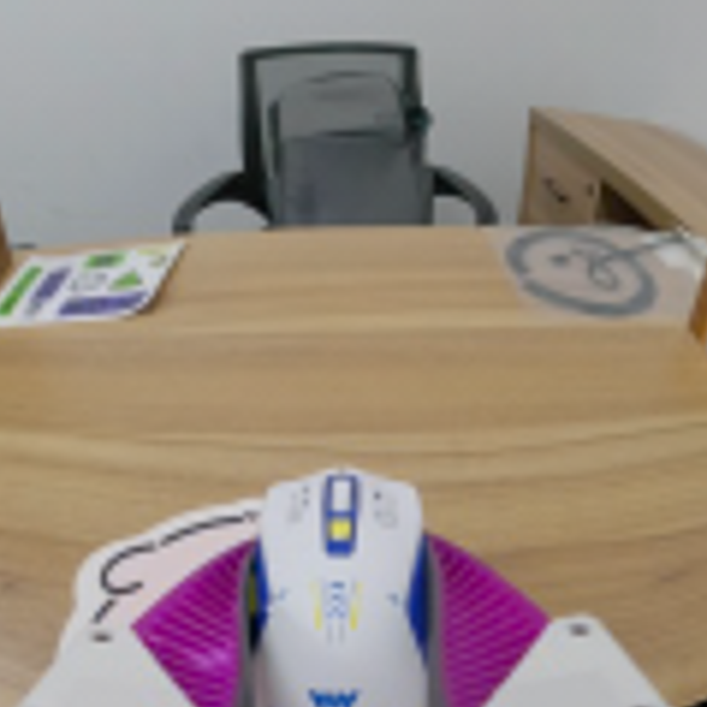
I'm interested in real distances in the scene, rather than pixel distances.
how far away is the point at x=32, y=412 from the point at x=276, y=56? ~107.3 centimeters.
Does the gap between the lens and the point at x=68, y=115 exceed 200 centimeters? No.
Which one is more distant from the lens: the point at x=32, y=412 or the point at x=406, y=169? The point at x=406, y=169.
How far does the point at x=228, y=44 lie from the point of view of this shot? ~136.6 centimeters.
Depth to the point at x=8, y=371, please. ~36.4 centimeters.
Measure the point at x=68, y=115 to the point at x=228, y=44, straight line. ~61.6 centimeters.
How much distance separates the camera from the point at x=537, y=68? ~141.0 centimeters.
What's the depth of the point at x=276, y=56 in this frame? ~108.9 centimeters.
